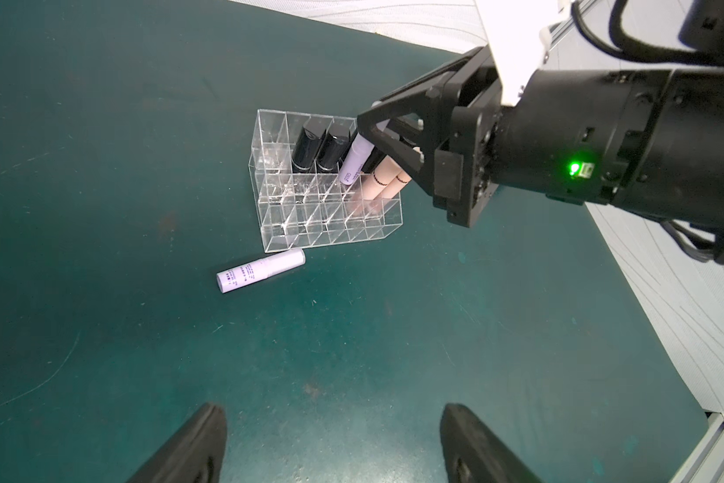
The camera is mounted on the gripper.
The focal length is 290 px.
> do i go right to grab the held lilac lipstick at (x=354, y=161)? Write 1 for yes and 0 for no.
1
> how far left or right do the fingers have to go to be in line with the loose lilac lipstick at (x=260, y=272)
Roughly is fine.
Probably 7cm to the left.
> Would a 30cm advance of the TCP along its approach vector fall short of the loose lilac lipstick at (x=260, y=272)? Write 1 for yes and 0 for no.
0
> Determine the vertical component, in the gripper camera image, of the held lilac lipstick at (x=354, y=161)'s offset from the gripper's pointing line. Roughly is fine.
I'd say 4cm up.
> In gripper-forward terms, how far away is the held lilac lipstick at (x=354, y=161) from the tips? Roughly is fine.
18cm from the fingertips.
